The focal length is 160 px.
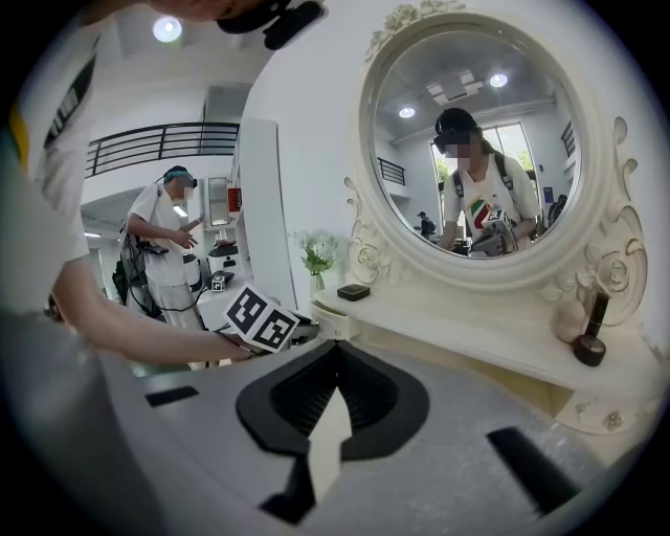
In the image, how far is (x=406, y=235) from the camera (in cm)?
31.6

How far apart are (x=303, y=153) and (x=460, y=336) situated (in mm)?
843

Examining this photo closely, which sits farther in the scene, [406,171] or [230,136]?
[230,136]

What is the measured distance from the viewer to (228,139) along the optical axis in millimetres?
2395

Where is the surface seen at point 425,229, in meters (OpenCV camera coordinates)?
(0.190, -0.074, 0.307)

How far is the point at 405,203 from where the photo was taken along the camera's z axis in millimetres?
338

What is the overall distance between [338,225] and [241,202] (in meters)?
0.917

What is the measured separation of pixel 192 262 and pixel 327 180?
2.315 metres

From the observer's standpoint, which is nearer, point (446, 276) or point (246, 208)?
point (446, 276)

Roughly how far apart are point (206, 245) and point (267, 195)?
7.855 feet

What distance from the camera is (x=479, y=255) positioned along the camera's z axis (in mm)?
226

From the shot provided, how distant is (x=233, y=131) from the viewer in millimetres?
2412

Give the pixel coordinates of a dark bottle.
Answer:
(588, 336)

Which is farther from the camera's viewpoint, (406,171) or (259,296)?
(406,171)

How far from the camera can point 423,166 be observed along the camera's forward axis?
0.298m

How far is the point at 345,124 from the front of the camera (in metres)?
0.387

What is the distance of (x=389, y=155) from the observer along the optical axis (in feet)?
1.143

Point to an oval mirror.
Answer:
[475,148]

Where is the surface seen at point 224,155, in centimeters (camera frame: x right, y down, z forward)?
(-225.1, -218.9, 239.8)
